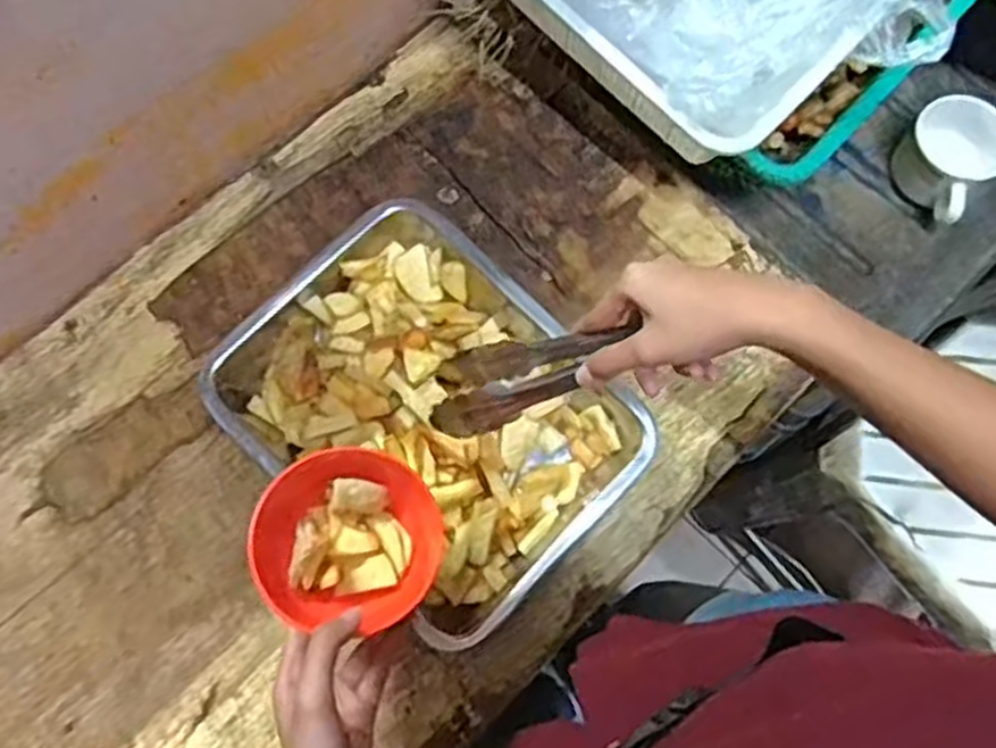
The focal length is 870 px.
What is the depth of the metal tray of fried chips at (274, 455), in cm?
63.5
